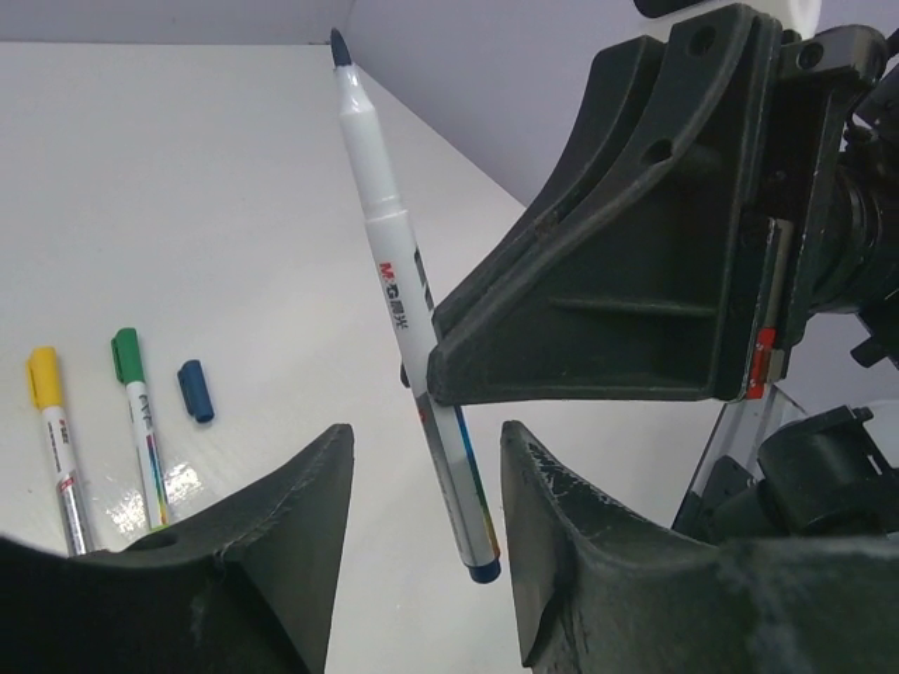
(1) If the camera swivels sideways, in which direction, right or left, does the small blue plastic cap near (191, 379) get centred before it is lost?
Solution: left
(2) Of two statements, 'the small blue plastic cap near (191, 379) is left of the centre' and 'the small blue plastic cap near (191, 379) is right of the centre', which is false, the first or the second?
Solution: the second
